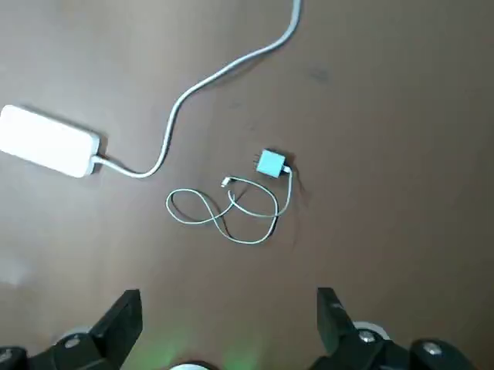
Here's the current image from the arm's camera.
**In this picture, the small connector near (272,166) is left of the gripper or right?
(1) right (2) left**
(1)

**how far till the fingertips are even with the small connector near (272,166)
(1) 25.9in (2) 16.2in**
(2)

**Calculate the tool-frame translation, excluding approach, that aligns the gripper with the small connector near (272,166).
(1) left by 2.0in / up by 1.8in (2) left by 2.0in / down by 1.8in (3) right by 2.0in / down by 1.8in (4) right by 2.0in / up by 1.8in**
(4)

